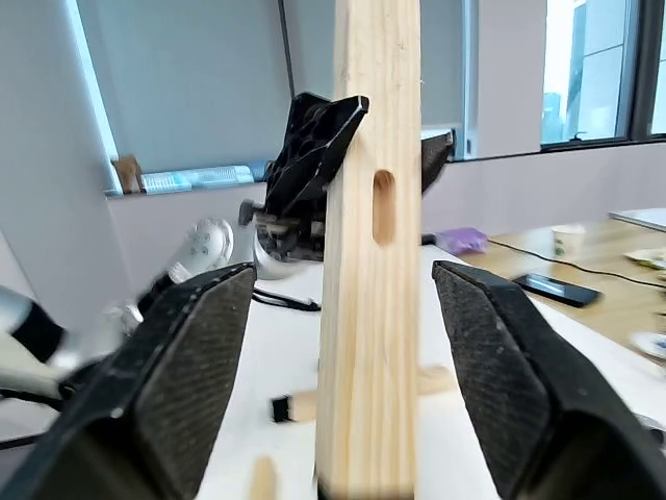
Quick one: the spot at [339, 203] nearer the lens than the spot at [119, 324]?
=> Yes
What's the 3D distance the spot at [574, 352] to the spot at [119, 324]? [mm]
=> Approximately 364 millimeters
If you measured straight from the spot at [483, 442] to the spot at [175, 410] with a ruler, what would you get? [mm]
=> Approximately 65 millimeters
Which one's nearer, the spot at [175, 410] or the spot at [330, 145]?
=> The spot at [175, 410]
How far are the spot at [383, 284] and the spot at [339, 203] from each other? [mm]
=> Approximately 37 millimeters
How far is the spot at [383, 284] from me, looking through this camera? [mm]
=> Approximately 125 millimeters
